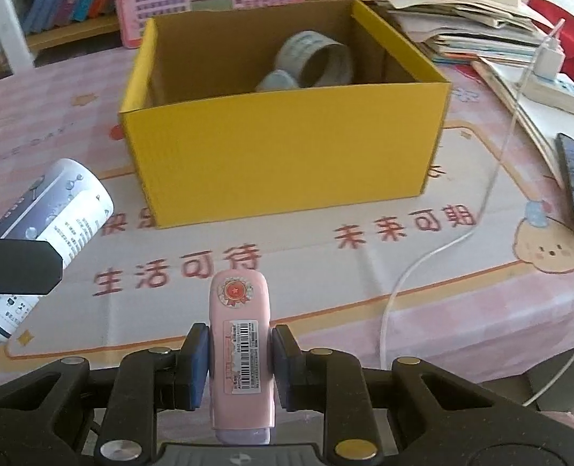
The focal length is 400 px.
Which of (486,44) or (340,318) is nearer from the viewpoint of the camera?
(340,318)

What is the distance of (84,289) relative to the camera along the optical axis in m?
0.287

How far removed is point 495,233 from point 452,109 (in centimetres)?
20.4

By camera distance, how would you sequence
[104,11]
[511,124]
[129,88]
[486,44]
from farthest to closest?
1. [104,11]
2. [486,44]
3. [511,124]
4. [129,88]

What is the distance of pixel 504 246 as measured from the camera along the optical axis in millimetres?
319

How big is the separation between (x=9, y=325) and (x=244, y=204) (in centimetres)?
22.8

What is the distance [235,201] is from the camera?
0.318m

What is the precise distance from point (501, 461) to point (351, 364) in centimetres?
4.6

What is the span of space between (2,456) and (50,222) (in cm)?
10.0

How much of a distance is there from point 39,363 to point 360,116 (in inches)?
11.66

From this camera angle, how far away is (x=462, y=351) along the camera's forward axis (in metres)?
0.274

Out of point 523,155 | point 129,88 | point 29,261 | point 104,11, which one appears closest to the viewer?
point 29,261

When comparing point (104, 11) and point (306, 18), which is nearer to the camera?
point (306, 18)

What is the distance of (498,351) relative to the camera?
0.967ft

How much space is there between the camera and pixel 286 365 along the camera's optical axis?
0.340 feet

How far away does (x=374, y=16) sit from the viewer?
362 mm

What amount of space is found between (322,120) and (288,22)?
0.209 m

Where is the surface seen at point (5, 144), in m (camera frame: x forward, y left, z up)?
(0.425, 0.368, 0.121)

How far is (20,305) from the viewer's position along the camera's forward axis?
11.2cm

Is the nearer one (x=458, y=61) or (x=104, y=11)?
(x=458, y=61)

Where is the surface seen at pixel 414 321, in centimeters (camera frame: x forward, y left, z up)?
(27.4, -9.3, -6.3)

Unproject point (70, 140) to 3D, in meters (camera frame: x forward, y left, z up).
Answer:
(0.420, 0.257, 0.113)

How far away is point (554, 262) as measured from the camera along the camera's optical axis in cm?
30.7
